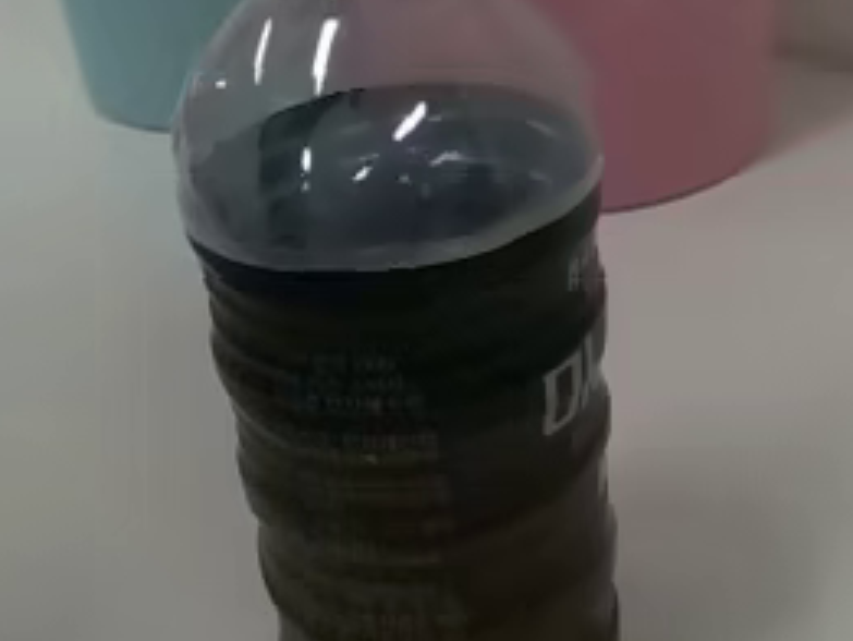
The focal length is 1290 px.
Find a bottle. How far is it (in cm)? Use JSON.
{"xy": [403, 282], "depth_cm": 18.4}
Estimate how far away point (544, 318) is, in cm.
19.8
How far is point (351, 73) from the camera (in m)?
0.18
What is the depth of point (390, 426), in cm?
19.7
